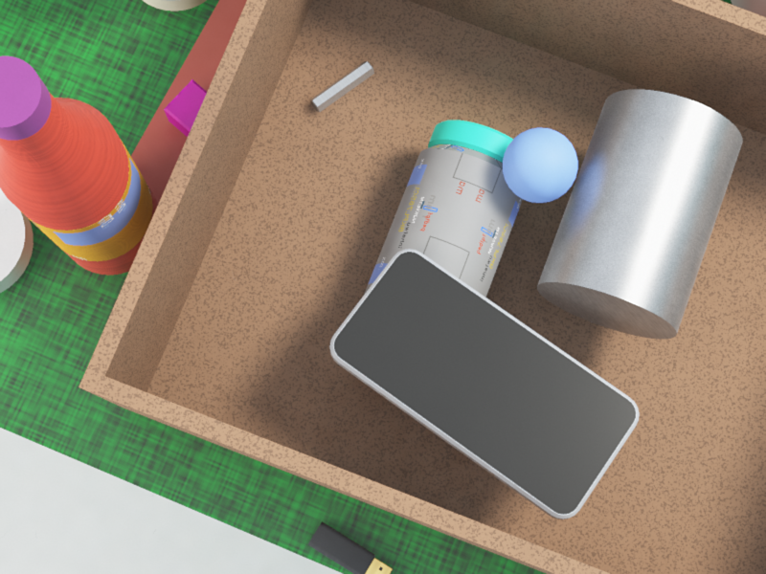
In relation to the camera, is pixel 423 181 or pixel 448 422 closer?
pixel 448 422

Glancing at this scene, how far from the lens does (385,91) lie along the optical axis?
2.389ft

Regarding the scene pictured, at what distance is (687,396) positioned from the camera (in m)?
0.701

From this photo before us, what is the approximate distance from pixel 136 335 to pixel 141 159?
150 mm

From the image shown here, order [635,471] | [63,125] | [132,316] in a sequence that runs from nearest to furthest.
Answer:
[63,125]
[132,316]
[635,471]

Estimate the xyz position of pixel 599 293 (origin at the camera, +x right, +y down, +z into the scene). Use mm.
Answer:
(110, 3, 612)

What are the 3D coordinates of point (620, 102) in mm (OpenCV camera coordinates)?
(126, -98, 644)

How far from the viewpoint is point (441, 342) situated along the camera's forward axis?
2.053ft

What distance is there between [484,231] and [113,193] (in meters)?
0.198

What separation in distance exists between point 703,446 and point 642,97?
0.677 feet

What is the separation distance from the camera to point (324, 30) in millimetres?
734

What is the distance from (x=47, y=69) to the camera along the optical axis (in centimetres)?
72.7

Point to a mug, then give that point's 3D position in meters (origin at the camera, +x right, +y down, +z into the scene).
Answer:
(642, 213), at (0.131, -0.037, 0.615)

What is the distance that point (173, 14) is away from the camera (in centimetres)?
73.6

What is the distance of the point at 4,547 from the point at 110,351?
107.9 centimetres

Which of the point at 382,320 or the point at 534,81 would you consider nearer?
the point at 382,320

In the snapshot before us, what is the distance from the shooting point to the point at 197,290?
0.703 m

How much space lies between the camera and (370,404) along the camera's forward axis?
69.4cm
